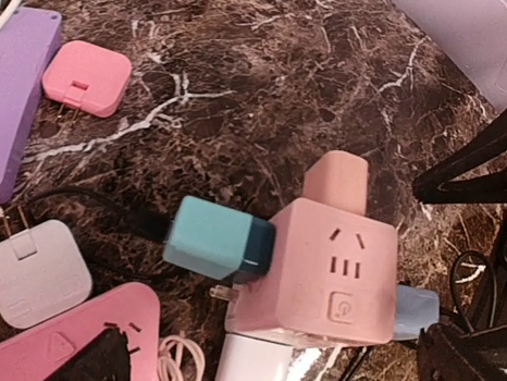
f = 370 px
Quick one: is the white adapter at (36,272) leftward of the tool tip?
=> yes
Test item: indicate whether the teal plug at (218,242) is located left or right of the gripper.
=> left
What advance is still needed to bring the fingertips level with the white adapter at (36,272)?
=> 7.8 cm
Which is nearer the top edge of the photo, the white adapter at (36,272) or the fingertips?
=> the white adapter at (36,272)
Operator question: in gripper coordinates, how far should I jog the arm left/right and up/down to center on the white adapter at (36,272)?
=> left: 14.3 cm and down: 5.4 cm
